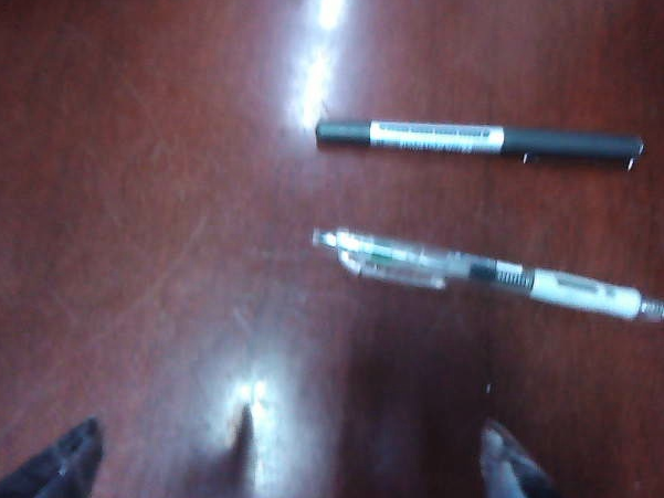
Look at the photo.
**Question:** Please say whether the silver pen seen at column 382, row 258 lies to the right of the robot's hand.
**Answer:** Yes

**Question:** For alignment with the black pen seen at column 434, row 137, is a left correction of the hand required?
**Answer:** No

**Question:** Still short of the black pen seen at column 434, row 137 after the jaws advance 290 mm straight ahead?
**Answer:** No

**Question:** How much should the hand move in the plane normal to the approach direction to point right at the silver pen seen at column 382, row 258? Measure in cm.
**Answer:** Right 2.6 cm; down 2.4 cm

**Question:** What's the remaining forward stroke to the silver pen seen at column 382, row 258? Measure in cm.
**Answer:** Roughly 11.0 cm

